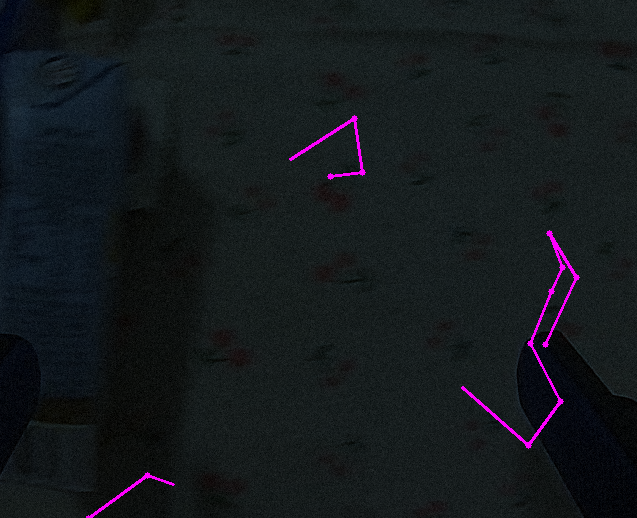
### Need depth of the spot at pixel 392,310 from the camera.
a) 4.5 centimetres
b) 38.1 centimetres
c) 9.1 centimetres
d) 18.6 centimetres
d)

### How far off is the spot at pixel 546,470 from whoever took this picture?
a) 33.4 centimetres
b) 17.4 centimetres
b)

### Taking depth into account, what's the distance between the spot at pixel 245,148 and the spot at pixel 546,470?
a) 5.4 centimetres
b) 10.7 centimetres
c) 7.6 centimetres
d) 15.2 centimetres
d)

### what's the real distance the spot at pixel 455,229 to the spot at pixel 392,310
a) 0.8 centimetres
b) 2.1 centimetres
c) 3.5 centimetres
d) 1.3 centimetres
c)

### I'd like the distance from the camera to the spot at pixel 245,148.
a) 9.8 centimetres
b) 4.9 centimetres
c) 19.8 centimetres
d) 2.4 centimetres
c)

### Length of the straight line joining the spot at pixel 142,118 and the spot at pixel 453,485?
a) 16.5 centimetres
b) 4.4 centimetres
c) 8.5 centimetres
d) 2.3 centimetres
a)

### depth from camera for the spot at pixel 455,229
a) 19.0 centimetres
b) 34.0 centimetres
a)

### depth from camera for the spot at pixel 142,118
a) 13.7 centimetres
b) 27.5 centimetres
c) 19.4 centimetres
c)

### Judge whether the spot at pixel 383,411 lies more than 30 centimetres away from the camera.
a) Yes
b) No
b)

